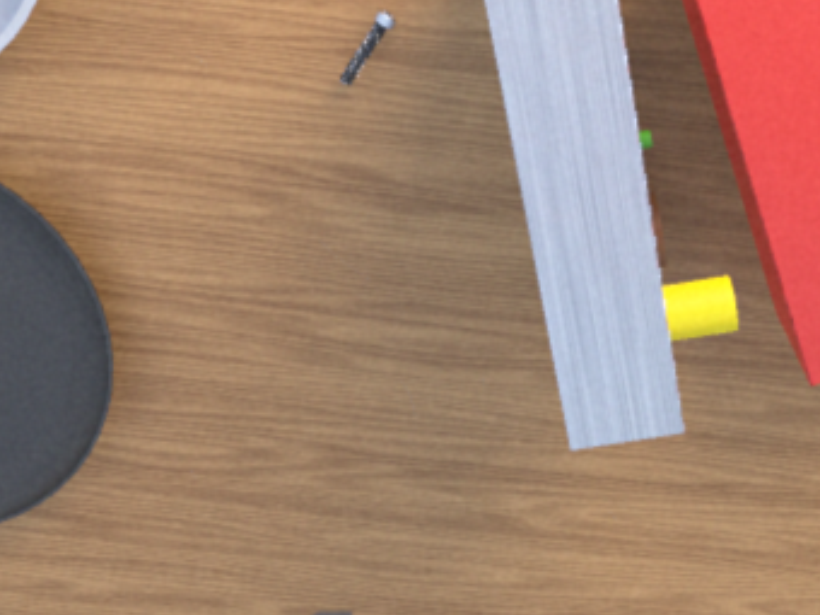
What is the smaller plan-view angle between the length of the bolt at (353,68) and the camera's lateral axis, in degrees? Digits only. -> 58
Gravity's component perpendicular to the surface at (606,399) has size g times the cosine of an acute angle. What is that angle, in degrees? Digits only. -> 0
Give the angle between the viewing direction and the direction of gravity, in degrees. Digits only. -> 24
